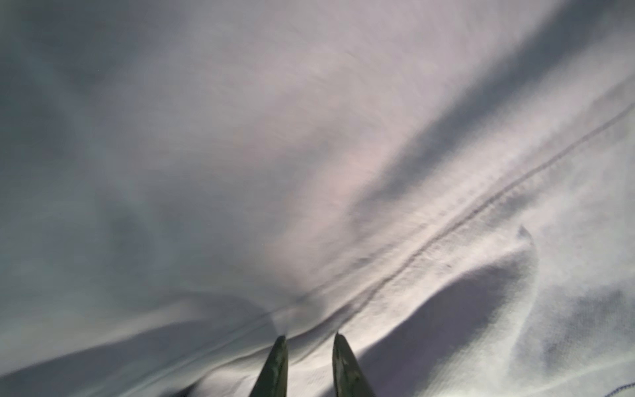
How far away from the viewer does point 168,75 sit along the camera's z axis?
0.251 ft

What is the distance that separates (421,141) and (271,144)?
60 mm

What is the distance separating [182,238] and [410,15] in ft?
0.38

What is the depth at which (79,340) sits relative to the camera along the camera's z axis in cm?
10.0

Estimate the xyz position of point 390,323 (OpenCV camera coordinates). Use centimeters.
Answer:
(4.2, 5.4, 11.7)

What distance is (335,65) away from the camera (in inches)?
3.14

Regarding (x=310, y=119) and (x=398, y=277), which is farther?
(x=398, y=277)

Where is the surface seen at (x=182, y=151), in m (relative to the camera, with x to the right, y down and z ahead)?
(-0.048, -0.022, 0.084)

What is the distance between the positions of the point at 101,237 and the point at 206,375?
7.7 centimetres

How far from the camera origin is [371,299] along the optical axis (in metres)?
0.11

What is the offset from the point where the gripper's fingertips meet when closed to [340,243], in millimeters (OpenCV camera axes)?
(15, -38, 8)

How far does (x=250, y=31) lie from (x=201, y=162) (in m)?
0.05

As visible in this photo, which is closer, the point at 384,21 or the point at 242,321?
the point at 384,21

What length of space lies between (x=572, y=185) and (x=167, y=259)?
0.600 feet

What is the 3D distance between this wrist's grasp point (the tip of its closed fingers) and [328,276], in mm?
28

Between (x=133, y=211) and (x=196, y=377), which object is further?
(x=196, y=377)

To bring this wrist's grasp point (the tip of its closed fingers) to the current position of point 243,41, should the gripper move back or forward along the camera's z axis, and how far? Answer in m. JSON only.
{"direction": "back", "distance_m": 0.018}

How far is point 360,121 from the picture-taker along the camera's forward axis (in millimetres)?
86

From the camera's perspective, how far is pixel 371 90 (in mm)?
83

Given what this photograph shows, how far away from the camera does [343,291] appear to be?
110 mm

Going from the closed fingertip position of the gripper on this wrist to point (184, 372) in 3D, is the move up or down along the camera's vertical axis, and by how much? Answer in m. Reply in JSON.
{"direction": "down", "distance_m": 0.022}

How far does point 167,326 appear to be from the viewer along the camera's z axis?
104 mm

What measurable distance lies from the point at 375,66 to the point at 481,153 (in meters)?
0.06

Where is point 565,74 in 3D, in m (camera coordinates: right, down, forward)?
(0.101, -0.052, 0.088)

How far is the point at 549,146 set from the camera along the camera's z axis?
9.5cm
